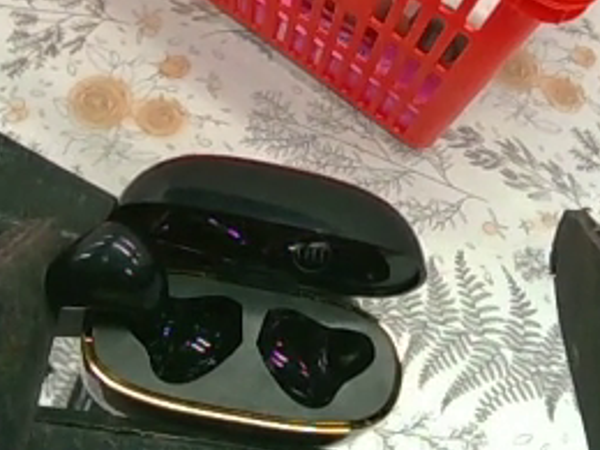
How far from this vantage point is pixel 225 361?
0.154 m

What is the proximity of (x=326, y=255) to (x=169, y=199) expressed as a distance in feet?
0.091

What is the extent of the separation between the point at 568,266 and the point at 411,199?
448mm

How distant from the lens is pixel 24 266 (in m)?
0.133

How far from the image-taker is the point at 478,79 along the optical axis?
1.583 ft

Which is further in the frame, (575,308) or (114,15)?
(114,15)

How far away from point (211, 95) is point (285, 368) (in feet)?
1.513

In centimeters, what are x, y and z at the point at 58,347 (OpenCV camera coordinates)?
(-13.6, 6.8, 52.4)

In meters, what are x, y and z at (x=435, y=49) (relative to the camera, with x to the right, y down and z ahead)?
(0.072, -0.094, 0.477)

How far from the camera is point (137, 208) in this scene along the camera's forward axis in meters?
0.150

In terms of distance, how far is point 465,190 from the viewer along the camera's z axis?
60.0 centimetres

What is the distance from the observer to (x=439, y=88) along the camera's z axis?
20.11 inches

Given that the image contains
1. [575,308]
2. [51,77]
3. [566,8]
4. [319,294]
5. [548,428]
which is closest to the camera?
[575,308]

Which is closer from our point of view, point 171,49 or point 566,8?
point 566,8

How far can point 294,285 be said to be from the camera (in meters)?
0.160

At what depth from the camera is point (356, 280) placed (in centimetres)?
15.8

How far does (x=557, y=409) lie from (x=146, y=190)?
45.9 cm
